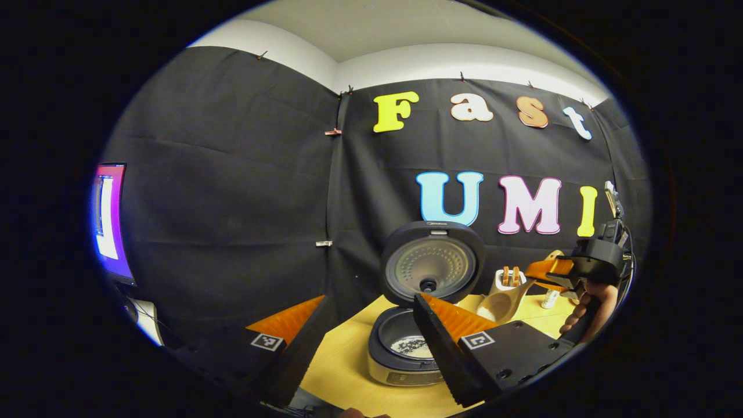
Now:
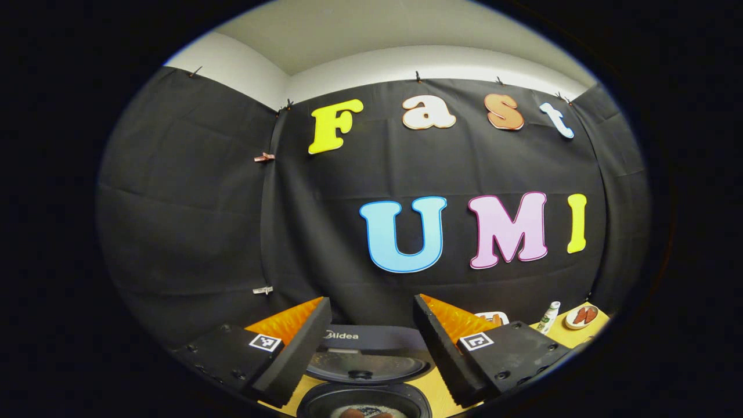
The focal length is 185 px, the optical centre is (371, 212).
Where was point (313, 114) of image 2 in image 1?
[375, 100]
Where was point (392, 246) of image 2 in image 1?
[440, 207]
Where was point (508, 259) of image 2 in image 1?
[528, 229]
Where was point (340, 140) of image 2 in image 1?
[401, 123]
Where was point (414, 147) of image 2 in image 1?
[460, 134]
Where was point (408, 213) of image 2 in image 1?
[453, 182]
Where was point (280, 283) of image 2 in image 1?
[338, 238]
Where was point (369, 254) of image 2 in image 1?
[421, 212]
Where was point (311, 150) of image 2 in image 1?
[376, 129]
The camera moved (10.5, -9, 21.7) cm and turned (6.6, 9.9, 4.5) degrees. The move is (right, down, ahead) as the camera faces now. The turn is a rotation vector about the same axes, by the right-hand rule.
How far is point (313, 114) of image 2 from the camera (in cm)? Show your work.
Match in image 1: (375, 100)
Lens distortion: too large to triangulate
Depth by eye ~ 86.6 cm
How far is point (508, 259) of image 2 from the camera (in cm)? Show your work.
Match in image 1: (528, 229)
Lens distortion: too large to triangulate
Depth by eye ~ 55.6 cm
